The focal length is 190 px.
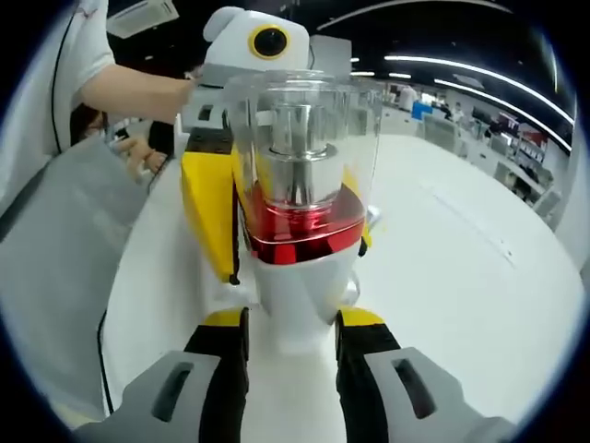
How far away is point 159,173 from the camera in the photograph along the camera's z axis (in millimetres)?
461

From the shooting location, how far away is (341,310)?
9.4cm

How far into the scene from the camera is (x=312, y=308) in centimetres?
7.5

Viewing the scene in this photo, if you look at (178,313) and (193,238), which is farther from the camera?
(193,238)

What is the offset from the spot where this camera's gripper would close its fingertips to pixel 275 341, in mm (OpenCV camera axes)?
(-25, 43, 13)

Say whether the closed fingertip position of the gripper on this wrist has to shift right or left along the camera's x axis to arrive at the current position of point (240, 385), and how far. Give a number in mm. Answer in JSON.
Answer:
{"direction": "left", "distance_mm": 30}

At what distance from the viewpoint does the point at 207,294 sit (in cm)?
17.6

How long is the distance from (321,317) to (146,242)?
282 mm

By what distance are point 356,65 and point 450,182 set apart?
207.31 inches

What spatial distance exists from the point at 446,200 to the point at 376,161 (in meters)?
0.221

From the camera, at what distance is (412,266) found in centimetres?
19.6

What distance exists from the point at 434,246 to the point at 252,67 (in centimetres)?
28.8

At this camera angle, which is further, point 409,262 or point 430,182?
point 430,182

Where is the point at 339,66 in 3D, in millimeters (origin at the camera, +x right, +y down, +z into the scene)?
(1108, -3606, 3370)

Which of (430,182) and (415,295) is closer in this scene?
(415,295)

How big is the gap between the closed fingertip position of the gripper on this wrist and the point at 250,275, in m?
0.088

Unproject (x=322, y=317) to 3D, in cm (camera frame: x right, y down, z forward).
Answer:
(1.4, 4.4, 8.2)

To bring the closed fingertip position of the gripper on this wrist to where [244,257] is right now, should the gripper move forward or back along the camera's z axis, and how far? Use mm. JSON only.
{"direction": "forward", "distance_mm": 89}

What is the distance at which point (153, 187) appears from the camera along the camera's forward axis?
1.277 feet

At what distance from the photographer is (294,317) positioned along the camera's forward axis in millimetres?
76

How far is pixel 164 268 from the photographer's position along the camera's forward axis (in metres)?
0.201

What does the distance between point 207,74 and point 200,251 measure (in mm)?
197

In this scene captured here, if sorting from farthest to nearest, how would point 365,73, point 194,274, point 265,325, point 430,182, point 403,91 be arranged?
point 365,73, point 403,91, point 430,182, point 194,274, point 265,325

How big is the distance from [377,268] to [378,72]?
18.218 feet

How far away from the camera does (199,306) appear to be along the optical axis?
0.164 metres

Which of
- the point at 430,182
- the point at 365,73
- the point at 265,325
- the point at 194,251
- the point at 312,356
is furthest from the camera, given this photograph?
the point at 365,73

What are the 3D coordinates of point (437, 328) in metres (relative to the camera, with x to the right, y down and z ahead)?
(0.142, 0.103, 0.130)
